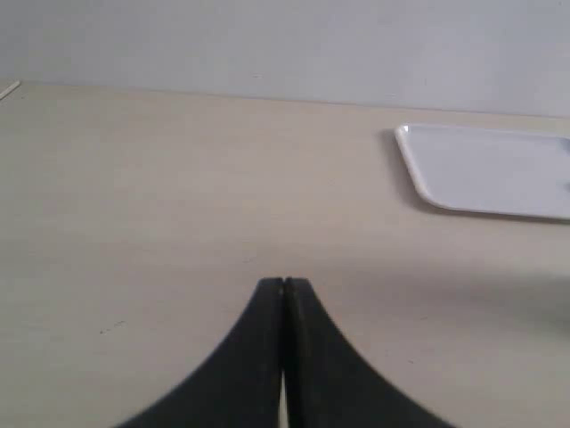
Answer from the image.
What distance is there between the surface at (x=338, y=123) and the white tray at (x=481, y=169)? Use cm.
19.6 cm

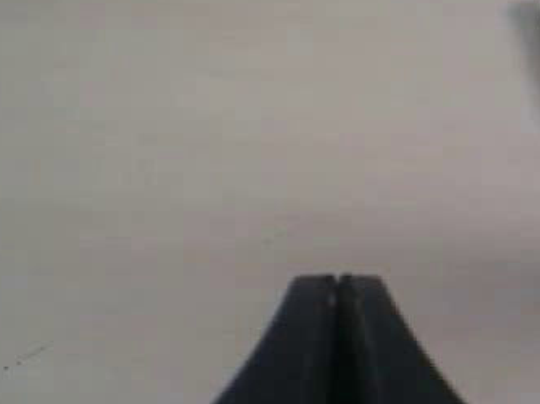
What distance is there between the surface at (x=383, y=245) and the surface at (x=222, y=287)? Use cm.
8.0 cm

